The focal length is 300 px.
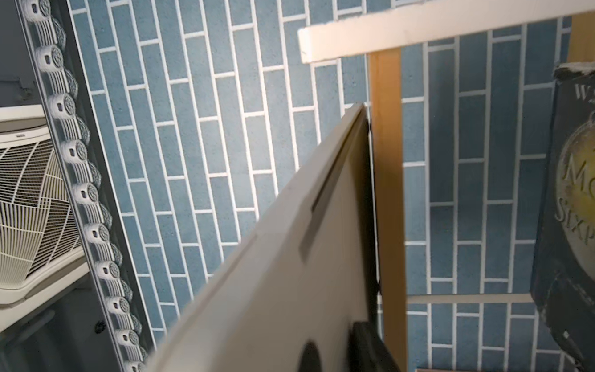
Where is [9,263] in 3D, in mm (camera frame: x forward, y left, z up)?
(1431, 1333, -330)

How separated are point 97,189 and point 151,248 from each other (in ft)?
0.485

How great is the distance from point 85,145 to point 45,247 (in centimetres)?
138.4

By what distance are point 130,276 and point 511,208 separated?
70.6 centimetres

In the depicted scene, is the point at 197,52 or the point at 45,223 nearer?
the point at 197,52

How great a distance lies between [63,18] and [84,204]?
1.038 feet

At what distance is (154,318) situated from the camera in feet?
2.153

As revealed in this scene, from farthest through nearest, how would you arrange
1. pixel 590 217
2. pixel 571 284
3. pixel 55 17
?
pixel 55 17 → pixel 571 284 → pixel 590 217

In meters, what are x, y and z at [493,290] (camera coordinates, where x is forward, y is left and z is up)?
(0.492, -0.316, -0.155)

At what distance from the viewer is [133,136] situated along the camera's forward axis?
54.8cm

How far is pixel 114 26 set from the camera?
493 mm

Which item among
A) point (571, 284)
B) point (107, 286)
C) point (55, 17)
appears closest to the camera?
point (571, 284)

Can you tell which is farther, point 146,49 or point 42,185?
point 42,185

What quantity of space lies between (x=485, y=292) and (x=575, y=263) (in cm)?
28.9

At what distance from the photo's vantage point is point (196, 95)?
502mm

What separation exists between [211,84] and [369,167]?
0.417 m

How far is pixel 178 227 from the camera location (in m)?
0.584

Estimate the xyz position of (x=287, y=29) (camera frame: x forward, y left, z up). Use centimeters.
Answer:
(44.2, 1.4, 22.2)

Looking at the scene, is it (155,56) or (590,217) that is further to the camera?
(155,56)

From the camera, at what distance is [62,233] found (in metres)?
1.640

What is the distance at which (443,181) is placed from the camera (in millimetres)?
461

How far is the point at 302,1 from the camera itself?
0.426 metres

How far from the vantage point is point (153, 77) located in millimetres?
508
